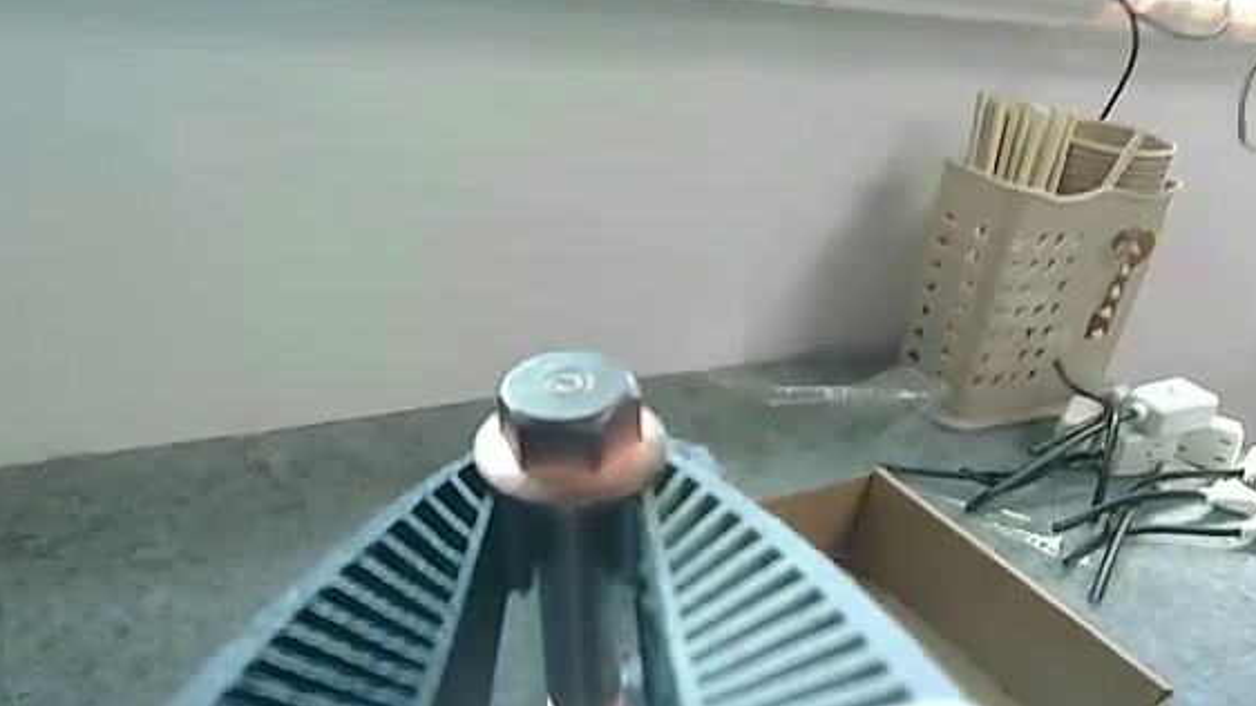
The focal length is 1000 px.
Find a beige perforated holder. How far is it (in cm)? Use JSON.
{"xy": [1031, 275], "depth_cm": 62.0}
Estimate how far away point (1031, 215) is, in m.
0.60
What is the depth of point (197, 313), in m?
0.49
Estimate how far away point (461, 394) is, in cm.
58.7
